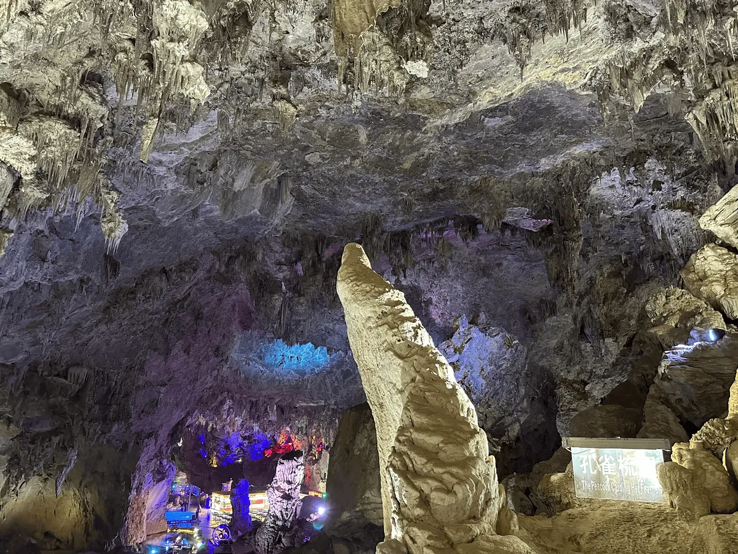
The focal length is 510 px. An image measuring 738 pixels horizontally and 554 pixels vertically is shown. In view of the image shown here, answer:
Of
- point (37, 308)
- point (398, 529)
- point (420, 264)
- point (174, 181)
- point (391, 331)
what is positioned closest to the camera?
point (398, 529)

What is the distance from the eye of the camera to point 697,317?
1038 cm

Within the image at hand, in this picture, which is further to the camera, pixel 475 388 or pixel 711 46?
pixel 475 388

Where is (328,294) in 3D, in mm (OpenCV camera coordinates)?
(-1099, 478, 13984)

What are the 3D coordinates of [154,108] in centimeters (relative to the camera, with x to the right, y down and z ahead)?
(-259, -203, 617)

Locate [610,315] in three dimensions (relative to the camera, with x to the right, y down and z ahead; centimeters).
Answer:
(646, 103, 1371)

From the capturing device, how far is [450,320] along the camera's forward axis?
15023 millimetres

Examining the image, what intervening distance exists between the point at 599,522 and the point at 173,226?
9649 millimetres

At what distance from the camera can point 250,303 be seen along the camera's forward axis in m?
15.8

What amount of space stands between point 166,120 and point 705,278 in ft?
32.8

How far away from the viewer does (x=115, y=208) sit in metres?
9.32

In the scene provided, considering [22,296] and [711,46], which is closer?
[711,46]

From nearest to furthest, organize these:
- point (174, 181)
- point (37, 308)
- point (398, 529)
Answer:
point (398, 529) < point (174, 181) < point (37, 308)

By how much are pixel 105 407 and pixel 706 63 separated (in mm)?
17095

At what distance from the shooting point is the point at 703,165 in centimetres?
970

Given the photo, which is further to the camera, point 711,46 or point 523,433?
point 523,433

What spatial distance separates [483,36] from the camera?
6.46 metres

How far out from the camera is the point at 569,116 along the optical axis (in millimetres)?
8461

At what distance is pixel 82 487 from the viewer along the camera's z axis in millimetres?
15867

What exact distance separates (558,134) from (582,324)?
23.0ft

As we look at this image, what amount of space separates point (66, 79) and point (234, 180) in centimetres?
383

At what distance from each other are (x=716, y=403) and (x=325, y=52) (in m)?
8.88

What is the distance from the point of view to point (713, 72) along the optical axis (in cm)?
698
